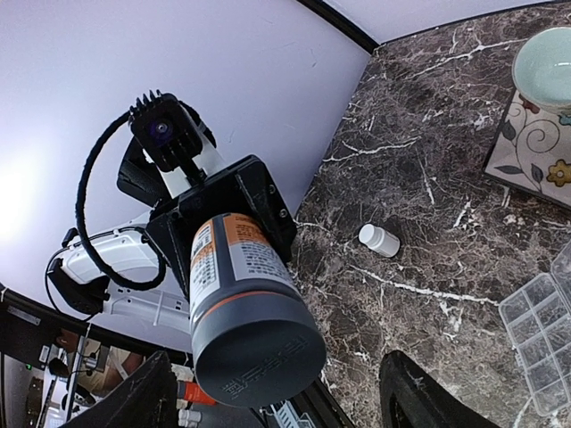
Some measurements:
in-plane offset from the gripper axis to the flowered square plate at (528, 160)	Right: 0.291 m, up: 0.029 m
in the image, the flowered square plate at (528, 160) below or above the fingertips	Above
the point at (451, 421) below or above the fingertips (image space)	Below
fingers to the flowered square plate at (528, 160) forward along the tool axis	0.209 m
